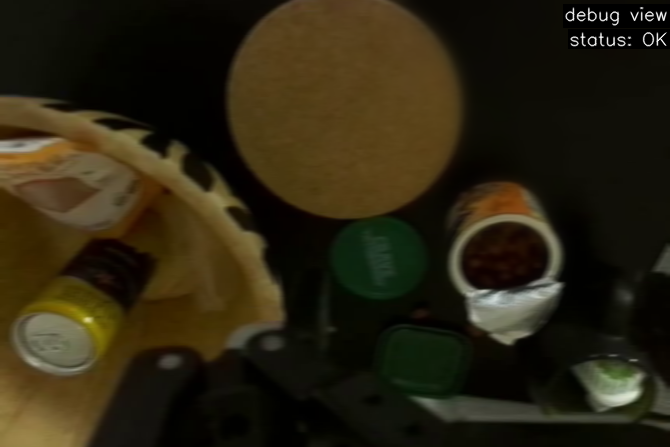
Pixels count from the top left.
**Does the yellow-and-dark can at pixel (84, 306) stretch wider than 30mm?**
Yes

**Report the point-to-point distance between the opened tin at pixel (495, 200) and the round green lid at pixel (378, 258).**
Roughly 123mm

